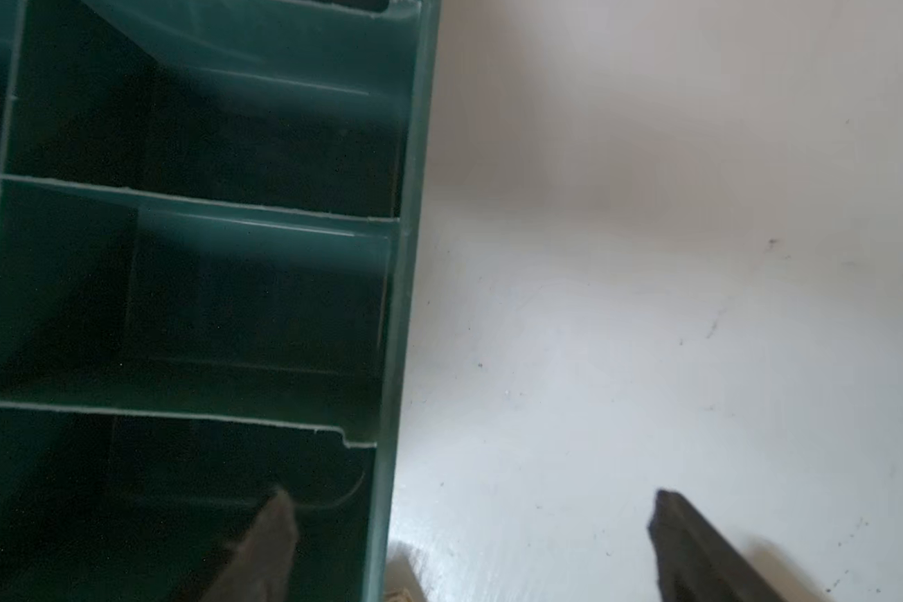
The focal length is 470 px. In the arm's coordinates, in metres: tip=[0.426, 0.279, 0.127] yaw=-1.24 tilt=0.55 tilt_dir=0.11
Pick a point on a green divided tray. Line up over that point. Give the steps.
Green divided tray: pixel (111, 52)
Where the gripper would land: (431, 395)
Gap right in the image ≈ -0.118 m
Gap up in the image ≈ 0.125 m
Image right, in the arm's axes = (cos(yaw), sin(yaw)) = (cos(-1.24), sin(-1.24)) = (0.325, -0.946)
Image up, in the arm's axes = (-sin(yaw), cos(yaw)) = (0.946, 0.325)
Move = gap right · image right + gap up · image up = -0.118 · (0.325, -0.946) + 0.125 · (0.946, 0.325) = (0.080, 0.152) m
Target = tip + move = (0.426, 0.279) + (0.080, 0.152) = (0.506, 0.431) m
Distance to move = √(0.080² + 0.152²) = 0.172 m
Lined up before moving (within 0.02 m)? 0.172 ≥ 0.02, so no
